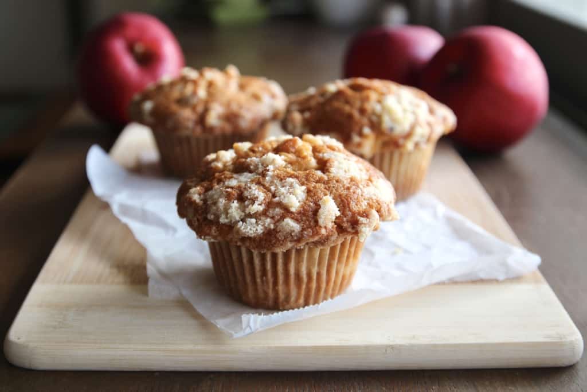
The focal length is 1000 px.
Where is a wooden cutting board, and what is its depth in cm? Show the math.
Location: (357, 338)
Edges: (24, 301), (571, 322)
Size in pixels = √((571 - 24)² + (322 - 301)²) = 547 px
Actual size ≈ 21.0 cm
Depth = focal length · actual size / size in pixels = 1000 · 21.0 / 547 = 38.4 cm
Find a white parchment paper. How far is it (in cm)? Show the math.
Location: (375, 276)
Edges: (97, 195), (533, 269)
Size in pixels = √((533 - 97)² + (269 - 195)²) = 442 px
Actual size ≈ 19.3 cm
Depth = focal length · actual size / size in pixels = 1000 · 19.3 / 442 = 43.7 cm
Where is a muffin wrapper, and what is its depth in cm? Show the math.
Location: (286, 272)
Edges: (216, 276), (356, 269)
Size in pixels = √((356 - 216)² + (276 - 269)²) = 140 px
Actual size ≈ 5.5 cm
Depth = focal length · actual size / size in pixels = 1000 · 5.5 / 140 = 39.3 cm
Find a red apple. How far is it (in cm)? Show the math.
Location: (489, 87)
Edges: (454, 36), (523, 135)
Size in pixels = √((523 - 454)² + (135 - 36)²) = 121 px
Actual size ≈ 6.6 cm
Depth = focal length · actual size / size in pixels = 1000 · 6.6 / 121 = 54.5 cm
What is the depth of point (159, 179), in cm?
52.8
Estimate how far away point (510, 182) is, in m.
0.53
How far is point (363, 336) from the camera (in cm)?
37.6
